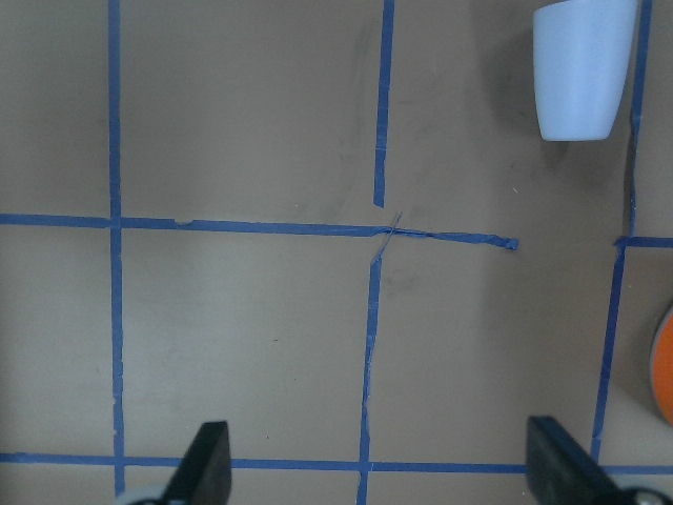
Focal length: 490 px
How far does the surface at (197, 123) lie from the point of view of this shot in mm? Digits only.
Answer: 443
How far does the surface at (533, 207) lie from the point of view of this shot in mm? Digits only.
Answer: 465
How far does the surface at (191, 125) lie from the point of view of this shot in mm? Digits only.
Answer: 443
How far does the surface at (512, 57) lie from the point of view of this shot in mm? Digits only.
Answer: 449
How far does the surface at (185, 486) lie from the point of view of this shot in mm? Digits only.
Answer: 111
